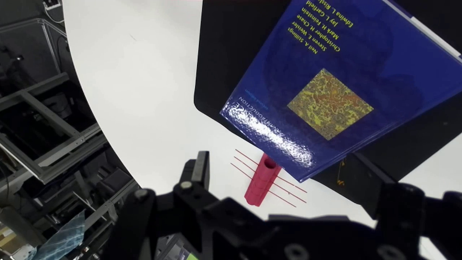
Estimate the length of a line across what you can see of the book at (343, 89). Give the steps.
Real size ≈ 18.1 cm
Edges: (270, 33), (393, 128)
Size in the image = √((393 - 270)² + (128 - 33)²) = 155 px
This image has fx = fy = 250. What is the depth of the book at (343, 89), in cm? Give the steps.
Depth = focal length · real size / size in the image = 250 · 18.1 / 155 = 29.2 cm
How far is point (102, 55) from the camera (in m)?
0.59
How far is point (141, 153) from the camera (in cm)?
79.7
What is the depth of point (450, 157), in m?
0.30
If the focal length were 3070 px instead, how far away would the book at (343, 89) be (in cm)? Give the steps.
Depth = focal length · real size / size in the image = 3070 · 18.1 / 155 = 358.5 cm
